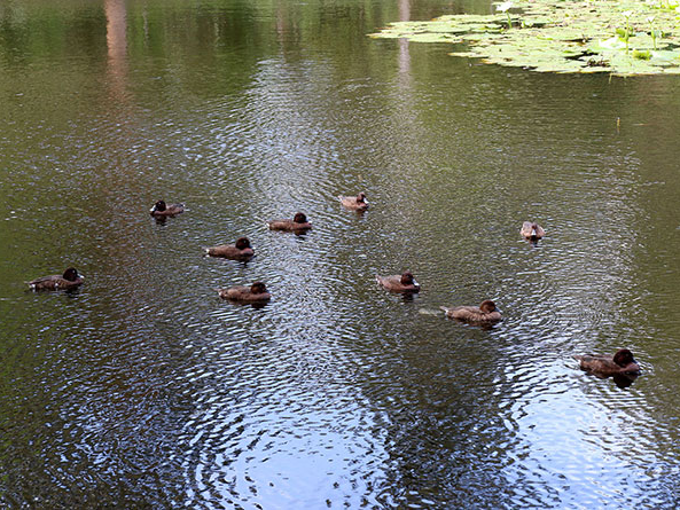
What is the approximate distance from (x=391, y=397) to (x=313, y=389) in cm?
65

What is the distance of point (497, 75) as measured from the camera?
786 inches

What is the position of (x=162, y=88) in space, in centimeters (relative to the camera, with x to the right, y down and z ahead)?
(-355, -332, 1921)

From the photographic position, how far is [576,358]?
8191 millimetres

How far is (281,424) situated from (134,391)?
133 centimetres

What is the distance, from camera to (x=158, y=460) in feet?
22.6

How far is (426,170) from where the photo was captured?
1360 centimetres

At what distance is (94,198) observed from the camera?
1261 cm

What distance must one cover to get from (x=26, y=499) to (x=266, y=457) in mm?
1643

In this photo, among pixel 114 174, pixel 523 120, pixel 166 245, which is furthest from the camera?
pixel 523 120

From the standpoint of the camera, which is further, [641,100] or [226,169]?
[641,100]

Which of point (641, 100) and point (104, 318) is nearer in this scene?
point (104, 318)

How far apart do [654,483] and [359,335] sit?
302cm

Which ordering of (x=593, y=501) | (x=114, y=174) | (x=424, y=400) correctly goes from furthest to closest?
(x=114, y=174) → (x=424, y=400) → (x=593, y=501)

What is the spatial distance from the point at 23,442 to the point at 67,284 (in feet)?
9.33

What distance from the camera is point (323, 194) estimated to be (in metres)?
12.7

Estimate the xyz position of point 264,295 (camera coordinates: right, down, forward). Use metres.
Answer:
(-0.74, 0.39, 9.40)

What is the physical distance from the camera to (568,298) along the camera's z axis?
937 centimetres

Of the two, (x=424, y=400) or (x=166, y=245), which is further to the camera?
(x=166, y=245)

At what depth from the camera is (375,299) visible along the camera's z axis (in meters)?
9.41

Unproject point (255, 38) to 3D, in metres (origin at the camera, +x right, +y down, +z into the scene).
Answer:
(-2.25, -5.75, 25.51)

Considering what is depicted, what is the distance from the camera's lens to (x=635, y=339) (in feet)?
28.0

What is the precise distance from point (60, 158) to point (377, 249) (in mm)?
6078
